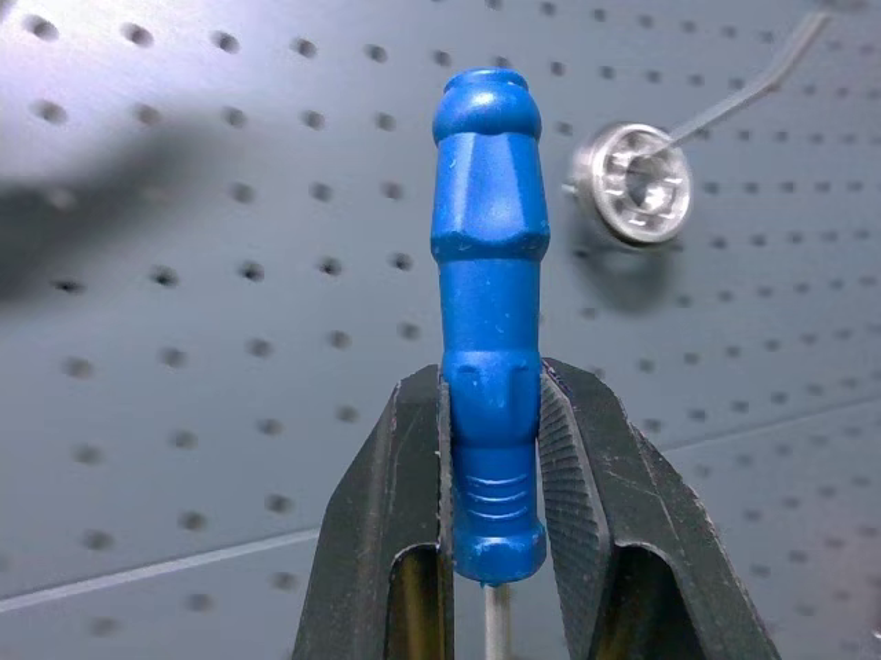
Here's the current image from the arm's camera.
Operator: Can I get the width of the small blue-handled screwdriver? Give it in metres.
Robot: 0.016 m
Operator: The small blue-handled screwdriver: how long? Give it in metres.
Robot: 0.092 m
